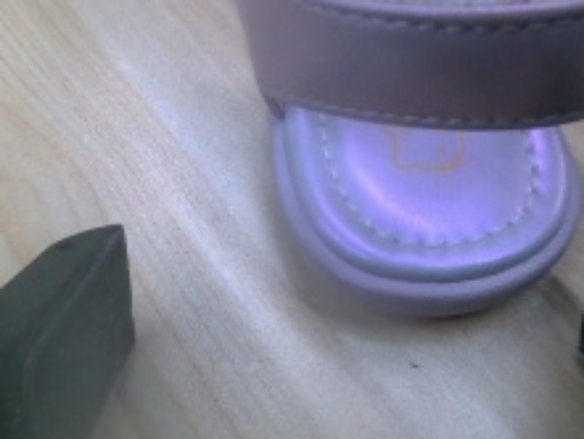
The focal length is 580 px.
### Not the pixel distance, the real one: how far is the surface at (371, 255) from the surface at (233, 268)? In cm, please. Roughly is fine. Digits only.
3

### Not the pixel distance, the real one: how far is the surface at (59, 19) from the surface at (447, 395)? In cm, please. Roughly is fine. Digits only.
13

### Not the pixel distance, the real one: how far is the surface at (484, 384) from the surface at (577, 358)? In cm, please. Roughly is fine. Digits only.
2

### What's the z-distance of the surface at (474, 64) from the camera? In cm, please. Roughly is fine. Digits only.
6

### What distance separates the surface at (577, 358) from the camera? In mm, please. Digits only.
99

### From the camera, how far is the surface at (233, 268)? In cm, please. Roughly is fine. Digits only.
11

